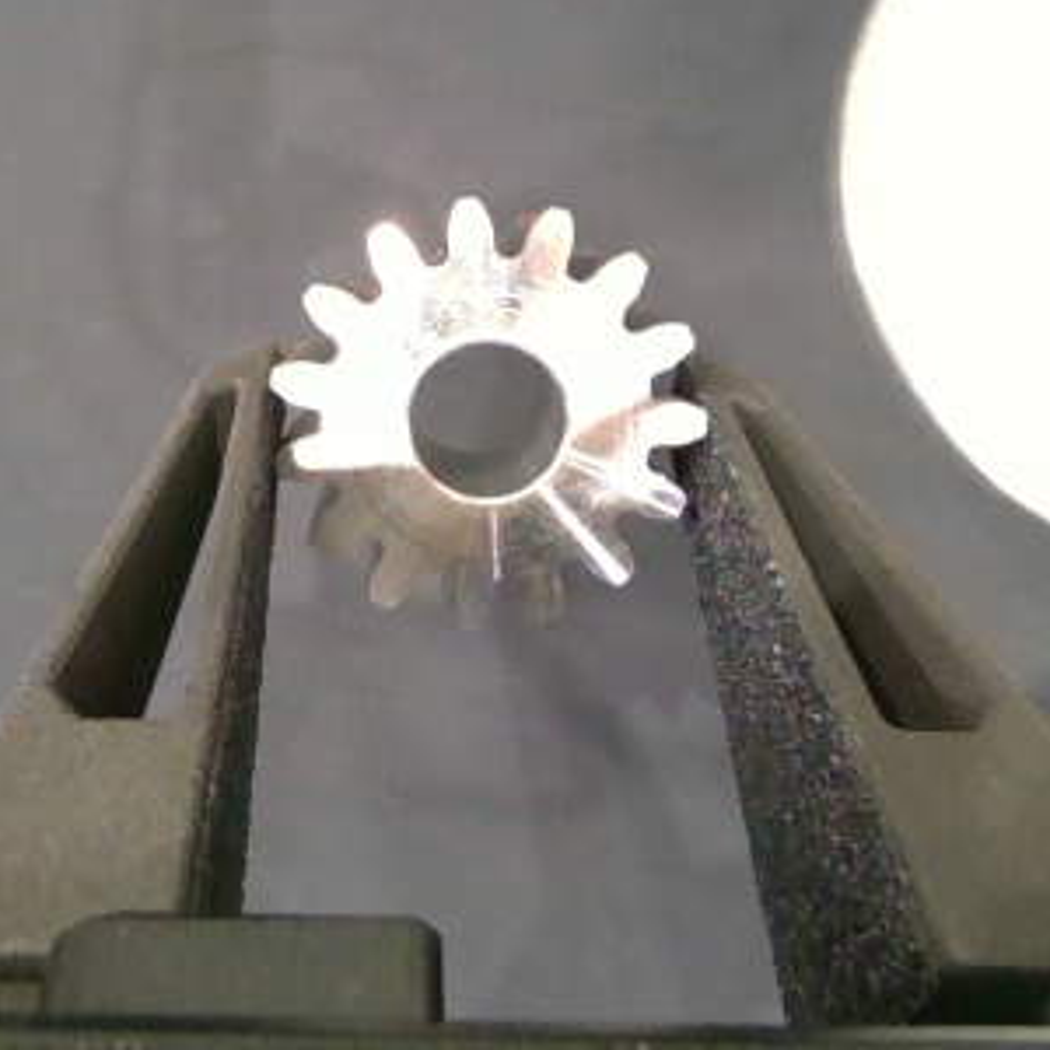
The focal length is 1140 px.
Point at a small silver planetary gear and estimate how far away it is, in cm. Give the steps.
Position in the image: (488, 509)
Edge pixels: (454, 209), (522, 598)
Size in pixels = √((522 − 454)² + (598 − 209)²) = 395 px
Physical size ≈ 3.9 cm
Distance = focal length × physical size ÷ size in pixels = 1140 × 3.9 ÷ 395 = 11.3 cm
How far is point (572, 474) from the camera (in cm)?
10.9
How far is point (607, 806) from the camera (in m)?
0.20
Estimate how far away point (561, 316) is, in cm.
10.8
